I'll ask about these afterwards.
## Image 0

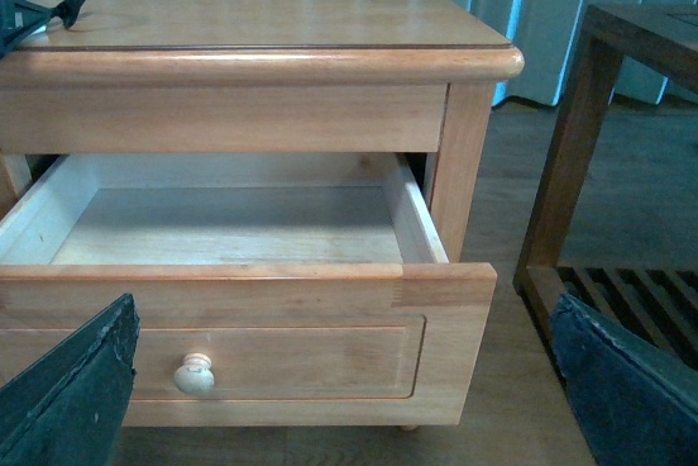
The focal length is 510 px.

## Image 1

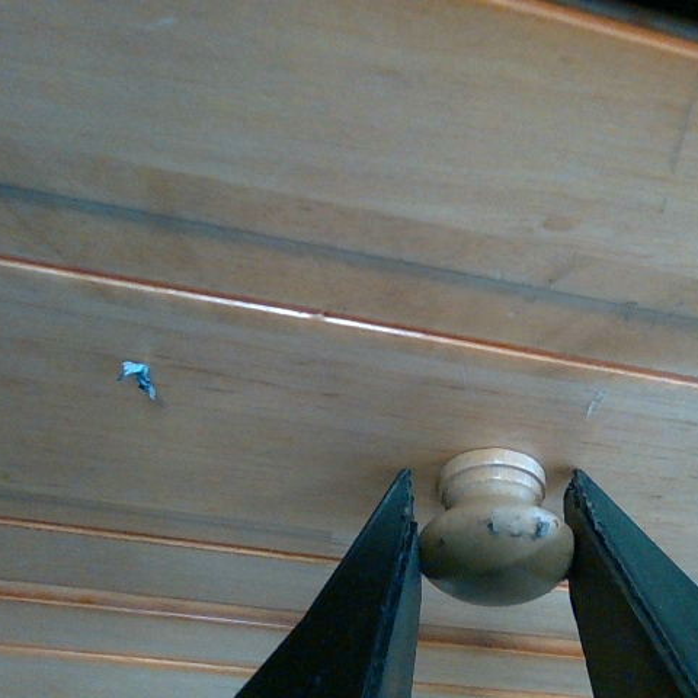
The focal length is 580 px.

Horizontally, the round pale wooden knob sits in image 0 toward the left.
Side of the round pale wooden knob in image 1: right.
